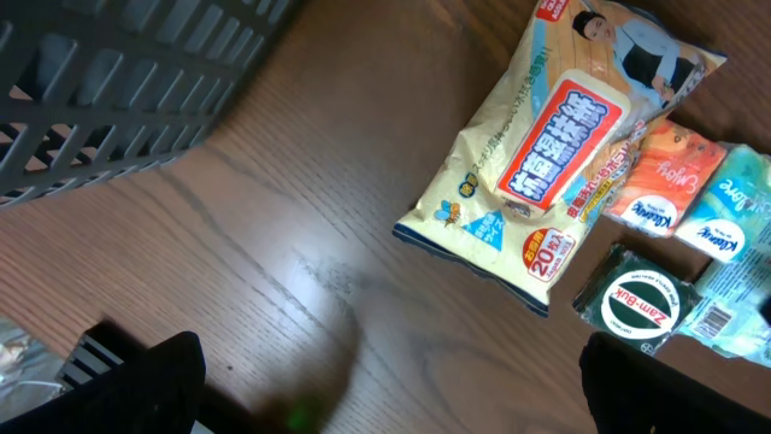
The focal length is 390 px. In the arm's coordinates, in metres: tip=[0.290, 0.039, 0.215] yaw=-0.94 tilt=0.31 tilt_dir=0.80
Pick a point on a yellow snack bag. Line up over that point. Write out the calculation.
Yellow snack bag: at (543, 157)
Where the gripper would land: (401, 224)
Gap right in the picture ~ 0.097 m
Gap up in the picture ~ 0.049 m
Picture right, in the arm's axes = (cos(yaw), sin(yaw)) = (cos(-0.94), sin(-0.94)) = (0.590, -0.808)
Picture up, in the arm's axes = (-sin(yaw), cos(yaw)) = (0.808, 0.590)
Move = gap right * picture right + gap up * picture up = 0.097 * (0.590, -0.808) + 0.049 * (0.808, 0.590) = (0.097, -0.049) m
Target = tip + move = (0.290, 0.039) + (0.097, -0.049) = (0.387, -0.010) m
Length of the move = sqrt(0.097**2 + (-0.049)**2) = 0.109 m
Already lined up (within 0.02 m)? 0.109 >= 0.02, so no
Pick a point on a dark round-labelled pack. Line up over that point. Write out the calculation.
Dark round-labelled pack: at (633, 300)
Where the gripper would land: (401, 224)
Gap right in the picture ~ 0.173 m
Gap up in the picture ~ -0.055 m
Picture right, in the arm's axes = (cos(yaw), sin(yaw)) = (cos(-0.94), sin(-0.94)) = (0.590, -0.808)
Picture up, in the arm's axes = (-sin(yaw), cos(yaw)) = (0.808, 0.590)
Move = gap right * picture right + gap up * picture up = 0.173 * (0.590, -0.808) + (-0.055) * (0.808, 0.590) = (0.058, -0.172) m
Target = tip + move = (0.290, 0.039) + (0.058, -0.172) = (0.348, -0.133) m
Length of the move = sqrt(0.058**2 + (-0.172)**2) = 0.182 m
Already lined up (within 0.02 m)? 0.182 >= 0.02, so no
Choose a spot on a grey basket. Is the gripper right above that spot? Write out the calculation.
Grey basket: at (109, 98)
Where the gripper would land: (401, 224)
Gap right in the picture ~ -0.127 m
Gap up in the picture ~ 0.073 m
Picture right, in the arm's axes = (cos(yaw), sin(yaw)) = (cos(-0.94), sin(-0.94)) = (0.590, -0.808)
Picture up, in the arm's axes = (-sin(yaw), cos(yaw)) = (0.808, 0.590)
Move = gap right * picture right + gap up * picture up = -0.127 * (0.590, -0.808) + 0.073 * (0.808, 0.590) = (-0.016, 0.146) m
Target = tip + move = (0.290, 0.039) + (-0.016, 0.146) = (0.274, 0.185) m
Length of the move = sqrt((-0.016)**2 + 0.146**2) = 0.147 m
Lined up (within 0.02 m)? 0.147 >= 0.02, so no
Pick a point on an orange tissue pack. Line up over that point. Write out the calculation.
Orange tissue pack: at (663, 187)
Where the gripper would land: (401, 224)
Gap right in the picture ~ 0.179 m
Gap up in the picture ~ 0.030 m
Picture right, in the arm's axes = (cos(yaw), sin(yaw)) = (cos(-0.94), sin(-0.94)) = (0.590, -0.808)
Picture up, in the arm's axes = (-sin(yaw), cos(yaw)) = (0.808, 0.590)
Move = gap right * picture right + gap up * picture up = 0.179 * (0.590, -0.808) + 0.030 * (0.808, 0.590) = (0.130, -0.127) m
Target = tip + move = (0.290, 0.039) + (0.130, -0.127) = (0.420, -0.088) m
Length of the move = sqrt(0.130**2 + (-0.127)**2) = 0.182 m
Already lined up (within 0.02 m)? 0.182 >= 0.02, so no
